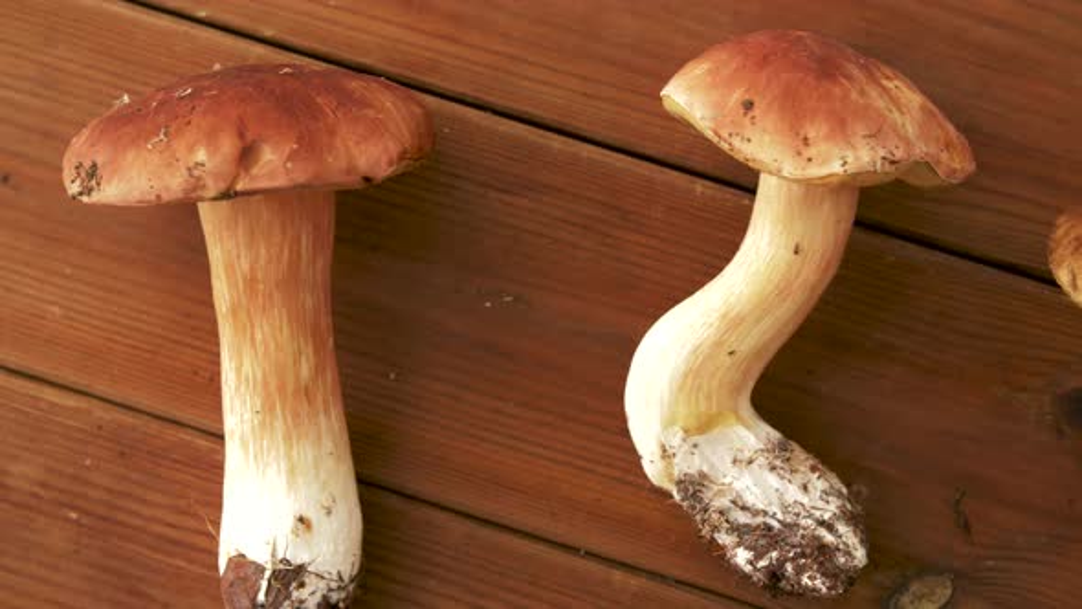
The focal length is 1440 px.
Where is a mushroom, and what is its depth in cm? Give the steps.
Position in the image: (774, 290)
Opposite edges: (730, 560), (818, 37)
Size in the image = sqrt((818 - 730)^2 + (560 - 37)^2) = 530 px
Physical size: about 13.8 cm
Depth = focal length * physical size / size in the image = 1440 * 13.8 / 530 = 37.5 cm
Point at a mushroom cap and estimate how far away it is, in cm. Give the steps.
Position in the image: (246, 138)
Opposite edges: (66, 156), (426, 116)
Size in the image = sqrt((426 - 66)^2 + (156 - 116)^2) = 362 px
Physical size: about 8.5 cm
Depth = focal length * physical size / size in the image = 1440 * 8.5 / 362 = 33.8 cm
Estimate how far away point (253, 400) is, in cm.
37.7
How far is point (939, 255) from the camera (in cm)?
40.6
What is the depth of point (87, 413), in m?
0.410
